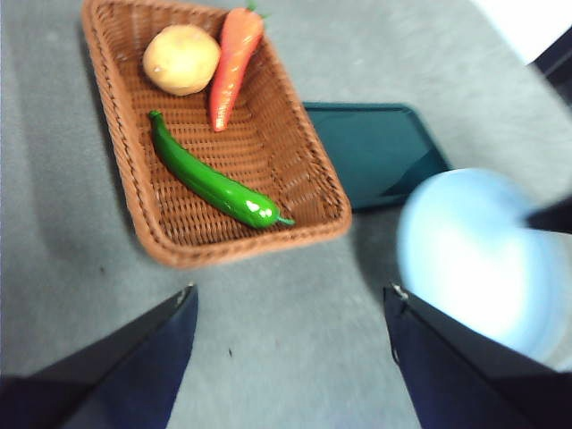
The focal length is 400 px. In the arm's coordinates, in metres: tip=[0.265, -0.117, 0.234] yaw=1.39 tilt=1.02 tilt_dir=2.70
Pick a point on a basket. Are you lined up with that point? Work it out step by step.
Basket: at (143, 205)
Spot straight below the gripper: (175, 412)
Offset right in the picture ≈ -0.057 m
Offset up in the picture ≈ 0.127 m
Picture right, in the arm's axes = (cos(yaw), sin(yaw)) = (cos(1.39), sin(1.39)) = (0.180, 0.984)
Picture up, in the arm's axes = (-sin(yaw), cos(yaw)) = (-0.984, 0.180)
Move = offset right × picture right + offset up × picture up = -0.057 × (0.180, 0.984) + 0.127 × (-0.984, 0.180) = (-0.135, -0.033) m
Goal = tip + move = (0.265, -0.117) + (-0.135, -0.033) = (0.130, -0.150) m
Length of the move = √((-0.135)² + (-0.033)²) = 0.139 m
Lined up (within 0.02 m)? 0.139 ≥ 0.02, so no
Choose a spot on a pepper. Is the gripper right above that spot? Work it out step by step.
Pepper: at (213, 182)
Spot straight below the gripper: (175, 412)
Offset right in the picture ≈ -0.005 m (measured in the arm's xy plane; from this camera angle, the point appears right of the landing spot)
Offset up in the picture ≈ 0.179 m
Picture right, in the arm's axes = (cos(yaw), sin(yaw)) = (cos(1.39), sin(1.39)) = (0.180, 0.984)
Picture up, in the arm's axes = (-sin(yaw), cos(yaw)) = (-0.984, 0.180)
Move = offset right × picture right + offset up × picture up = -0.005 × (0.180, 0.984) + 0.179 × (-0.984, 0.180) = (-0.177, 0.027) m
Goal = tip + move = (0.265, -0.117) + (-0.177, 0.027) = (0.088, -0.090) m
Length of the move = √((-0.177)² + 0.027²) = 0.179 m
Lined up (within 0.02 m)? 0.179 ≥ 0.02, so no
